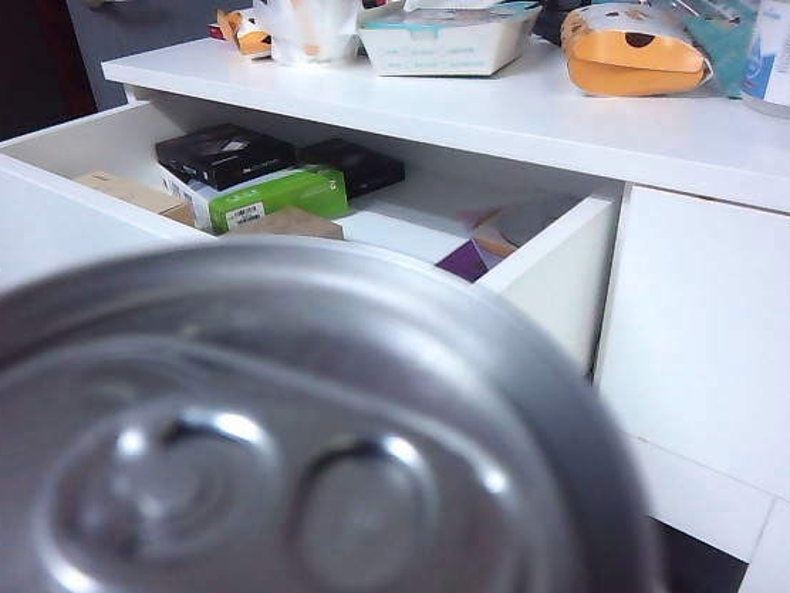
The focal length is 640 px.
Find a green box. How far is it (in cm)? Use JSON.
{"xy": [316, 191], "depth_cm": 64.6}
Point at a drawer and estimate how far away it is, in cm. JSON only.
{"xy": [31, 221], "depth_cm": 57.0}
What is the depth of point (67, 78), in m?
1.828
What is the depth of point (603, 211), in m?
0.413
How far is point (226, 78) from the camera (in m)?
0.623
